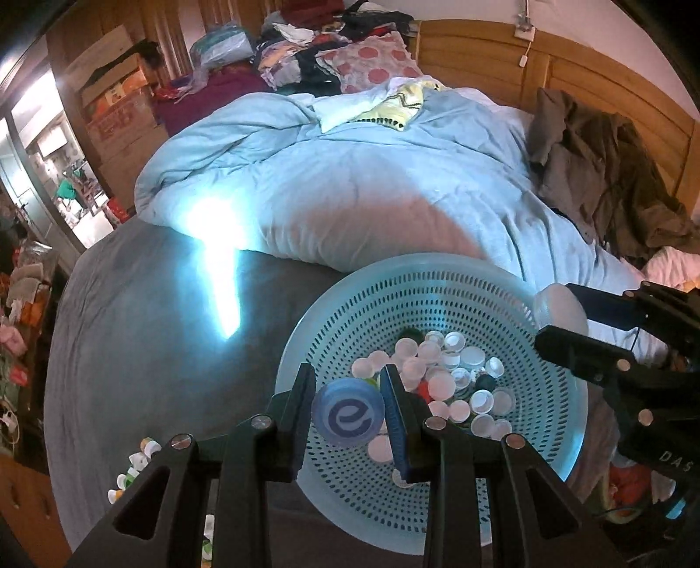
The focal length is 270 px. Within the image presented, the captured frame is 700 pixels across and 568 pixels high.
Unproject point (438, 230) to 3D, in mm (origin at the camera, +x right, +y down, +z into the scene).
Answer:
(149, -113, 403)

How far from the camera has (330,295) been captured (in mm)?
331

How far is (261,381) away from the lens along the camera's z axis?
38.2 cm

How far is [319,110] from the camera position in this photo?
731 millimetres

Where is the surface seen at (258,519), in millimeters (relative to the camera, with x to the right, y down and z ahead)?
(-19, 48, 43)

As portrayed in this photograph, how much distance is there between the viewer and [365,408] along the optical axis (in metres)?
0.101

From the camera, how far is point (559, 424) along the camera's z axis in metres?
0.209

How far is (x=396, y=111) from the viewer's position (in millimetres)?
656

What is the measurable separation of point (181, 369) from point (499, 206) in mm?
662

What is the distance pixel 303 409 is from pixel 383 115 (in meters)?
0.842

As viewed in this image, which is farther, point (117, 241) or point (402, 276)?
point (117, 241)

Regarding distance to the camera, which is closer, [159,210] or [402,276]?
[402,276]

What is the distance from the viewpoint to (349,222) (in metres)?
0.447

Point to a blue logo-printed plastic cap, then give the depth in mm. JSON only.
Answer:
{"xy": [349, 414], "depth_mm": 100}

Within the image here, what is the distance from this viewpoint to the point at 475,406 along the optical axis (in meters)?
0.302

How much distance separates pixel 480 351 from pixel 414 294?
129 millimetres

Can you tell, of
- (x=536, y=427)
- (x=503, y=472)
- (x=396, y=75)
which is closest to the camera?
(x=503, y=472)

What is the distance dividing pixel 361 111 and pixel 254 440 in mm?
929
